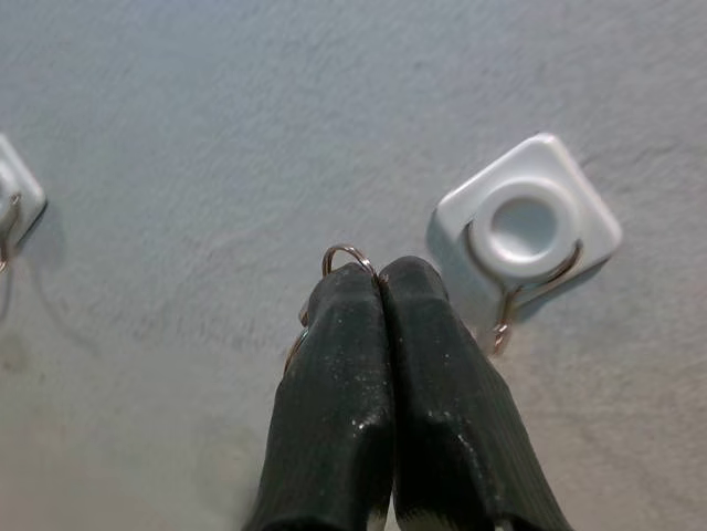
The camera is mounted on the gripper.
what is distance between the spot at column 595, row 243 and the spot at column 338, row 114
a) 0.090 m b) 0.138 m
a) 0.090 m

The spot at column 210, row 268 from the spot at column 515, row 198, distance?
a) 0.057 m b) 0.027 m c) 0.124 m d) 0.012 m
c) 0.124 m

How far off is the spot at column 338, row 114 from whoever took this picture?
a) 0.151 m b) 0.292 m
a) 0.151 m

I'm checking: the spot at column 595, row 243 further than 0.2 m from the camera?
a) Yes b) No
b) No

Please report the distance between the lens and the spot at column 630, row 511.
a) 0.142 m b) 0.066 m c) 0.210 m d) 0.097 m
a) 0.142 m

